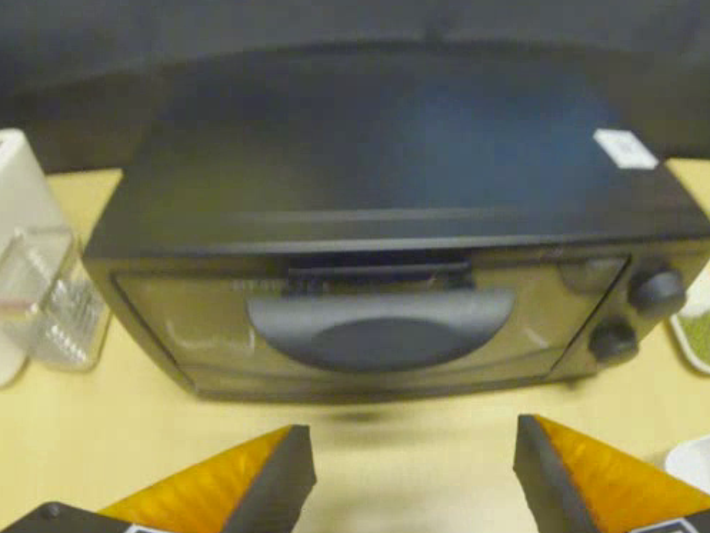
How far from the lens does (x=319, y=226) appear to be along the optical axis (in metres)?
0.17

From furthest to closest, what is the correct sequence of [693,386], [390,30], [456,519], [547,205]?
[390,30] > [693,386] > [456,519] > [547,205]

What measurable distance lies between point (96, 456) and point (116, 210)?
231mm

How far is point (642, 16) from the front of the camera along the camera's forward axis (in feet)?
1.35

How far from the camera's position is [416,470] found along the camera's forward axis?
0.27m

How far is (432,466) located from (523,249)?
0.19 metres

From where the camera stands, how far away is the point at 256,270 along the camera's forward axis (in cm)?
17.5

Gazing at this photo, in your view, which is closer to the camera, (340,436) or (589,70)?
(340,436)

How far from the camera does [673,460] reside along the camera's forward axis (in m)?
0.22

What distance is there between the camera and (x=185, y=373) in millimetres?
263

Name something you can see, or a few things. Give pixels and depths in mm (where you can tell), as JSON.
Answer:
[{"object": "electric oven", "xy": [403, 282], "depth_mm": 177}, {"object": "small white label", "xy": [625, 147], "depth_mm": 207}, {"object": "clear container", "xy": [53, 309]}]

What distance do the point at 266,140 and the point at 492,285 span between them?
0.14 m

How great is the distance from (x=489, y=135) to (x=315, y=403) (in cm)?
23.3

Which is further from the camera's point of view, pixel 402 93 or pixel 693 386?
pixel 693 386

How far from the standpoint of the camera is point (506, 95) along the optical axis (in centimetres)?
25.1

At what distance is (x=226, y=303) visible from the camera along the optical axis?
19.5cm

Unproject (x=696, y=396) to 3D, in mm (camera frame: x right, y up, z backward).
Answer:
(274, -130, -284)

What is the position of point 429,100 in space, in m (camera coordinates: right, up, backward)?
(0.042, 0.109, -0.245)
